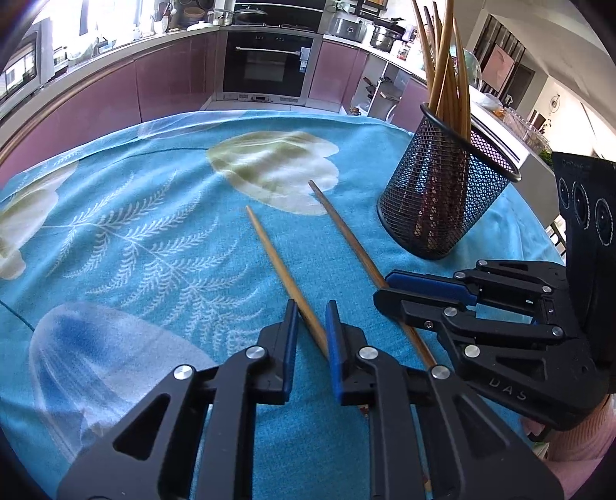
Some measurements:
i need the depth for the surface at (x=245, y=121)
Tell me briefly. It's roughly 8.8 inches from the lens.
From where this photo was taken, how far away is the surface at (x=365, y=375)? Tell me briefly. 2.8 inches, roughly.
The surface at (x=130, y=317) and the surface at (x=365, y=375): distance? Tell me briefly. Somewhere around 4.8 inches.
